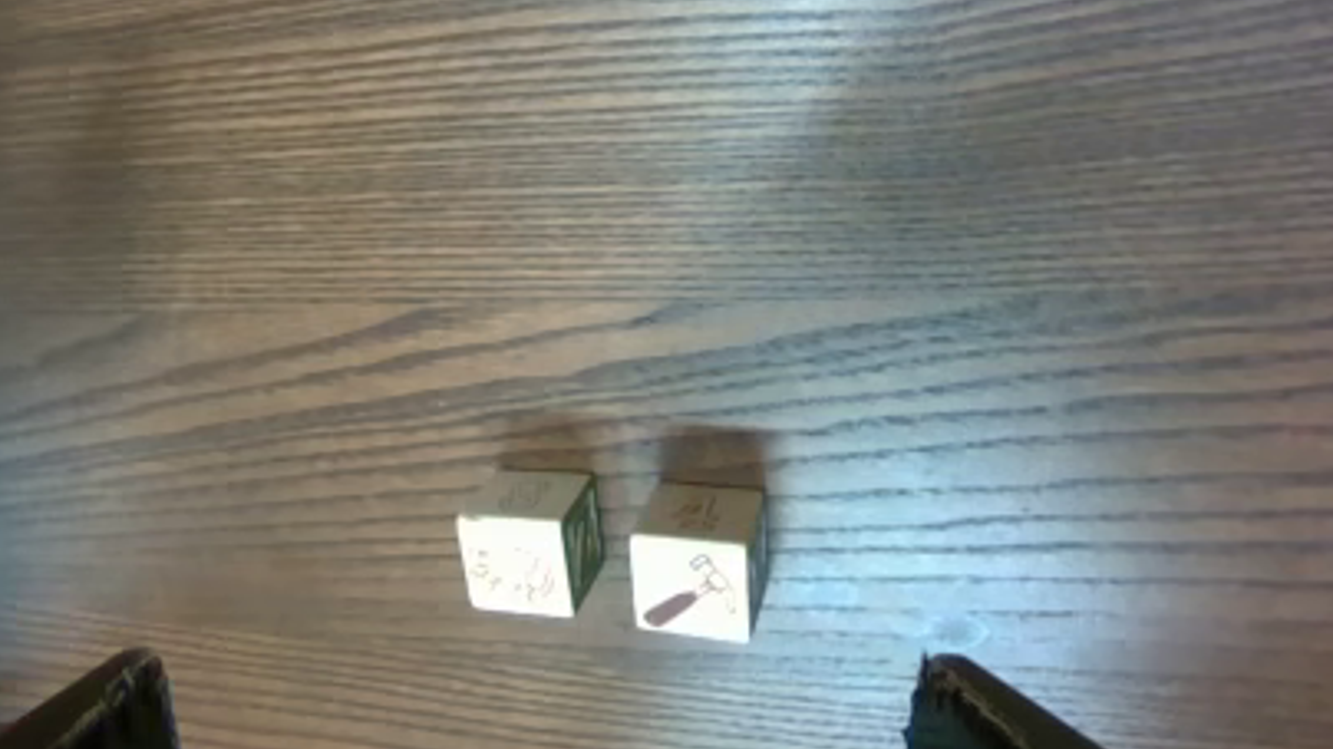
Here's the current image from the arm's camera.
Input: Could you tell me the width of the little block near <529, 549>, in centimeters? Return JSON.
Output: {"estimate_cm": 4.2}
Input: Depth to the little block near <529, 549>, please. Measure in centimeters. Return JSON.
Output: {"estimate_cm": 28.7}
